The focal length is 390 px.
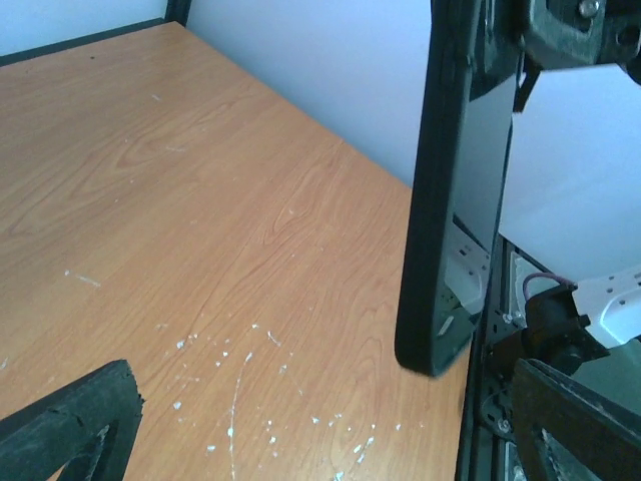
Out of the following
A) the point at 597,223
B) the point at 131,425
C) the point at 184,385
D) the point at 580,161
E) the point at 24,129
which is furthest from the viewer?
the point at 597,223

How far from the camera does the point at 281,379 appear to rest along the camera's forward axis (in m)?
0.396

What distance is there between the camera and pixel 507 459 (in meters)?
0.452

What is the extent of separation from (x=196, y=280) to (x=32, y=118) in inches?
10.69

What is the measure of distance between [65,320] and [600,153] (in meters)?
0.760

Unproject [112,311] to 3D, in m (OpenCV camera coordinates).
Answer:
(-0.190, 0.064, 0.361)

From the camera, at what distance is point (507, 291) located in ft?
2.168

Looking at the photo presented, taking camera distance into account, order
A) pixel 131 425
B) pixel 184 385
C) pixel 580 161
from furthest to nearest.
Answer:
pixel 580 161 → pixel 184 385 → pixel 131 425

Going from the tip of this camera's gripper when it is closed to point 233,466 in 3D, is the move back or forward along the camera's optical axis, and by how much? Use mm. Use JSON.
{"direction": "forward", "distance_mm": 236}

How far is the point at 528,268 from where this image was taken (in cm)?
73.7

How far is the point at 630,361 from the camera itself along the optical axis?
0.699 metres

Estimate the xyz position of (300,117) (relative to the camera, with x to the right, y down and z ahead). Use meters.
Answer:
(-0.029, -0.223, 0.705)

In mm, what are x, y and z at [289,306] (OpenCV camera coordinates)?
(-31, 74, 453)

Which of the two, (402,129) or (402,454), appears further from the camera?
(402,129)

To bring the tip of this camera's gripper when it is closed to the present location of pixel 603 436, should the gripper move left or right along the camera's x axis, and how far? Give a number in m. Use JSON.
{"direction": "right", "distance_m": 0.046}

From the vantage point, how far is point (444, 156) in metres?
0.101

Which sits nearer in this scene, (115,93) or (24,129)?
(24,129)

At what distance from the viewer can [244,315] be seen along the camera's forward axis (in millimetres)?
421

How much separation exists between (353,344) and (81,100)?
1.501ft

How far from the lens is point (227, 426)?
34.8 centimetres

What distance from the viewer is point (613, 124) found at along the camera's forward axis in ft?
1.941

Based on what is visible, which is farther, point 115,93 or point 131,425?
point 115,93

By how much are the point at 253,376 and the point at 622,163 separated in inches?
25.56

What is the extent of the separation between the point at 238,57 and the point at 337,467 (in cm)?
70.3

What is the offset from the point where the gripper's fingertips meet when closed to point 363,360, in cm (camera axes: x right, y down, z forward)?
(5.2, 10.2, 35.9)

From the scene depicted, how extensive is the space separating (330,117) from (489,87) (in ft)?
2.176

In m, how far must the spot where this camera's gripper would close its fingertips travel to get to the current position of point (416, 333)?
0.032
